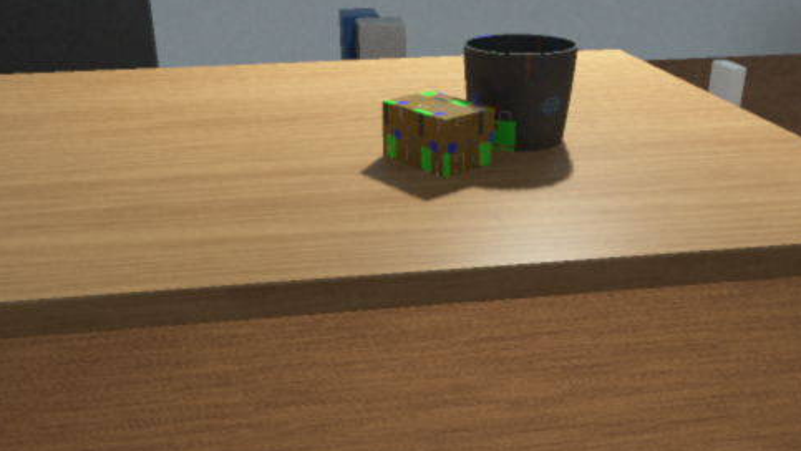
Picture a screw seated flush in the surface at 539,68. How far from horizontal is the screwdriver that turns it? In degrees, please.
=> Around 3 deg
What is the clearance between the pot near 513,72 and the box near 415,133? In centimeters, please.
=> Around 2.7 centimetres
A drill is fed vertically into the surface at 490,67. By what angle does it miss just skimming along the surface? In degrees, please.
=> Around 3 deg
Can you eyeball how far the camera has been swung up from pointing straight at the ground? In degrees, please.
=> Around 67 deg
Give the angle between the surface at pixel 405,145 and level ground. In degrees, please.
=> Around 90 deg
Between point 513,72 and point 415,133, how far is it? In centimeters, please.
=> Around 12.1 centimetres
